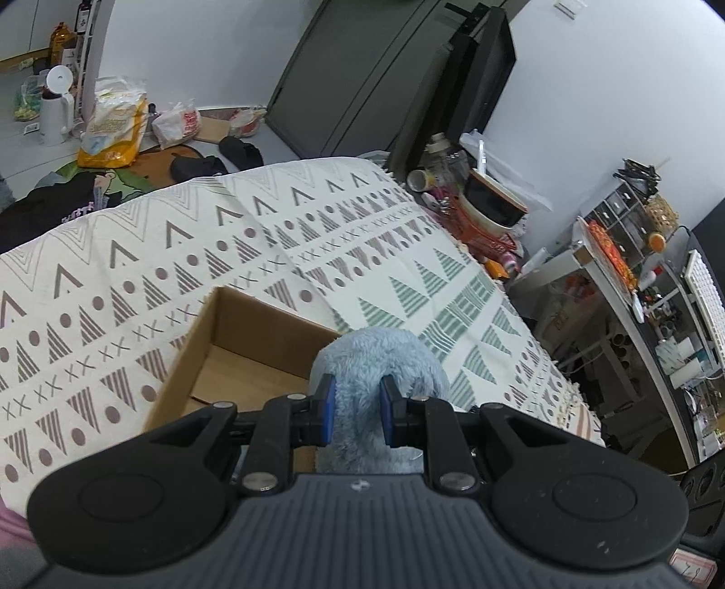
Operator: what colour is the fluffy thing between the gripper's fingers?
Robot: pale blue-grey
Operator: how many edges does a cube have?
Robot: a cube has twelve edges.
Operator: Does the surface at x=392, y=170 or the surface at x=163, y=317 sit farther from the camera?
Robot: I think the surface at x=392, y=170.
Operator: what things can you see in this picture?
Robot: there's a fluffy bundle, a cardboard box, a patterned cloth, some plastic bags, a cluttered desk and a black gripper.
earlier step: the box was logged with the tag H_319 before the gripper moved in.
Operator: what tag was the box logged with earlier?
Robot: H_319
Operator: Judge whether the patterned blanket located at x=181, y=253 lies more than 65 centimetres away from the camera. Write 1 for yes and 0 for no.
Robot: 0
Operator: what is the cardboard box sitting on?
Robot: a cloth with a geometric pattern
